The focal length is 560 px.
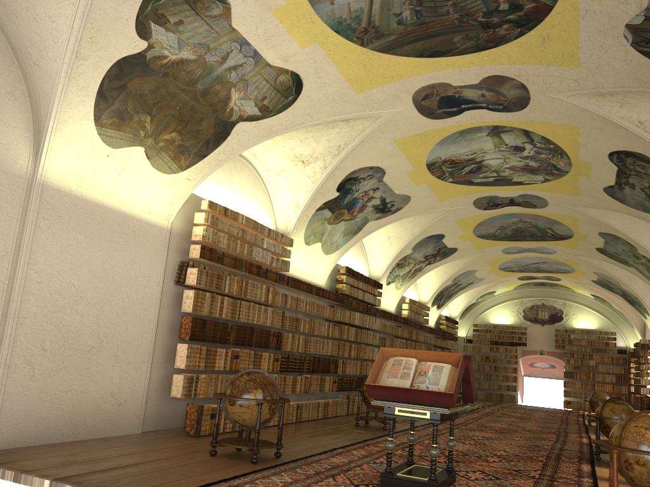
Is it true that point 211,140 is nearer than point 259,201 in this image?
Yes

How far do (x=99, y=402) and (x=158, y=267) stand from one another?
2.78 metres

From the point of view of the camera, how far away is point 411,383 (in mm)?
7811

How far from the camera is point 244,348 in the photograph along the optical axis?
46.9ft

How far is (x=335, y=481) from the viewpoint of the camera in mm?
7976

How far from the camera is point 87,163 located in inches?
371

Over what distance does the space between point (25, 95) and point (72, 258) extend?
263 centimetres

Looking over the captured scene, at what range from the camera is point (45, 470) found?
7.21 metres

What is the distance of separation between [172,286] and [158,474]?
4.90m

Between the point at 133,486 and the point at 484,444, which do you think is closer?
the point at 133,486

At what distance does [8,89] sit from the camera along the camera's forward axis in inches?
329

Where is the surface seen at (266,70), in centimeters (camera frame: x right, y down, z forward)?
(-108, -338, 1031)

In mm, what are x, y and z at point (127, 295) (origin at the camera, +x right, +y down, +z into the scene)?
(-3671, 766, 10482)

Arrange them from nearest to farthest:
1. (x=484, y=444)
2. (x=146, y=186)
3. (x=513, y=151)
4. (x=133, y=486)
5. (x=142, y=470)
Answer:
(x=133, y=486) → (x=142, y=470) → (x=146, y=186) → (x=484, y=444) → (x=513, y=151)

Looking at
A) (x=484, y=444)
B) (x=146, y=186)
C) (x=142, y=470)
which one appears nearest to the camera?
(x=142, y=470)

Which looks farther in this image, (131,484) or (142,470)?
(142,470)

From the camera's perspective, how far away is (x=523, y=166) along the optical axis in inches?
617

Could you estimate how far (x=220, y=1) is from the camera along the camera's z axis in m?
8.58

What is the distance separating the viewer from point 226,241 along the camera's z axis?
1239 cm

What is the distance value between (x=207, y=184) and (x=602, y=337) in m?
29.4

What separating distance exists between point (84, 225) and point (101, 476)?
14.0 feet

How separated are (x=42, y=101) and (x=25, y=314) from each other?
10.7 feet

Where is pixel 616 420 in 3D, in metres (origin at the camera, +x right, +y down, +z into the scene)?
(6.59, 3.75, 12.71)
